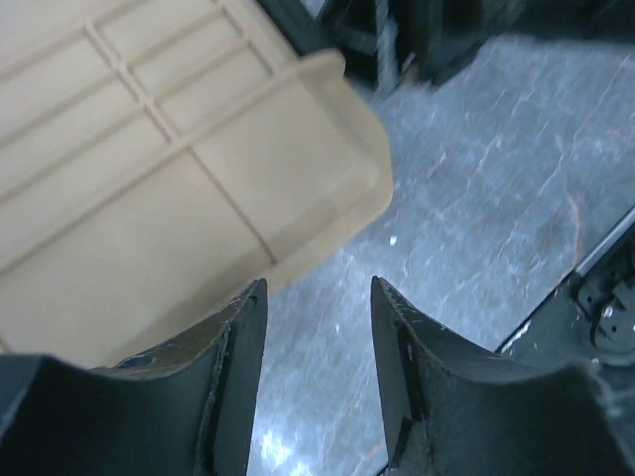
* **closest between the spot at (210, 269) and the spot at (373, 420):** The spot at (210, 269).
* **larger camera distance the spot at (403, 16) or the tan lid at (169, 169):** The spot at (403, 16).
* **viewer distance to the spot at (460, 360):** 7.5 cm.
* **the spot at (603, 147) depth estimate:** 42.9 cm.
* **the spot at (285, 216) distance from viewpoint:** 14.5 cm.
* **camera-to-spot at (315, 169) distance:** 14.9 cm.
